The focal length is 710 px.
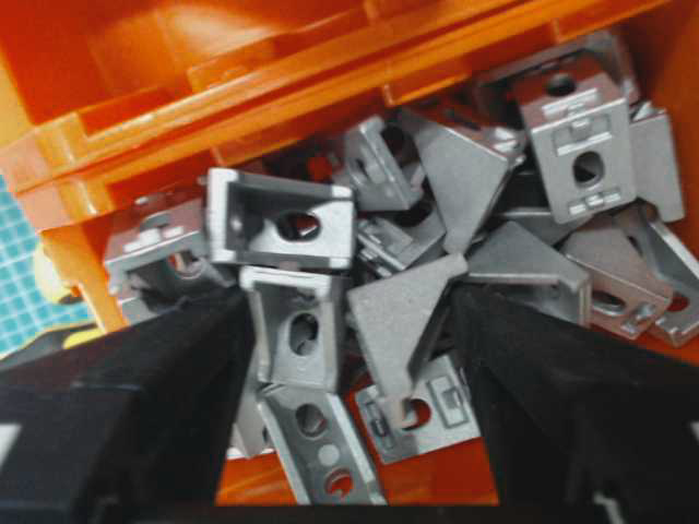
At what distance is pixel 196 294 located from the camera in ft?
0.55

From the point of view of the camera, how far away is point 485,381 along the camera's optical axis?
134 millimetres

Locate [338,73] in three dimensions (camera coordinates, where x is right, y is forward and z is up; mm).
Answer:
(-1, 142, 40)

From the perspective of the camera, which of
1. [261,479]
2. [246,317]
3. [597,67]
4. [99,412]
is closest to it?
[99,412]

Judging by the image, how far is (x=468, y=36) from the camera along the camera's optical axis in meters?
0.14

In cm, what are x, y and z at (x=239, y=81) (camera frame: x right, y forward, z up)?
(-2.1, 13.9, 3.7)

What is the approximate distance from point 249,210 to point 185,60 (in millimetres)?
74

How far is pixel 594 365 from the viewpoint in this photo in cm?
9.3

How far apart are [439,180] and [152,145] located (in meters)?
0.07

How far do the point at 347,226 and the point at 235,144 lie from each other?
0.03 m

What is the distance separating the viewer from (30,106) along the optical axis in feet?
0.55

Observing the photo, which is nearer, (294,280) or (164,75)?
(294,280)

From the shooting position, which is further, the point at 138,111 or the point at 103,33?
the point at 103,33

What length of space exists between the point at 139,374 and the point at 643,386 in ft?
0.21

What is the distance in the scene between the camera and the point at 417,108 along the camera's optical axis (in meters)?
0.16

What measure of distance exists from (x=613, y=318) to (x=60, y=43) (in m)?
0.16

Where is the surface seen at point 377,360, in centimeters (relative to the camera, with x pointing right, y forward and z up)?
(0.7, 15.9, -2.0)

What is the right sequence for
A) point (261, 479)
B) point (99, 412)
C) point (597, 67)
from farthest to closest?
1. point (261, 479)
2. point (597, 67)
3. point (99, 412)

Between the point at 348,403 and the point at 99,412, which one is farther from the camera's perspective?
the point at 348,403

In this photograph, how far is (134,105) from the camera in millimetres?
157

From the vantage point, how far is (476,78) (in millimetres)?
175

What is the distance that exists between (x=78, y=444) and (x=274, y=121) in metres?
0.08

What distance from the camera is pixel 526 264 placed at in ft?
0.57
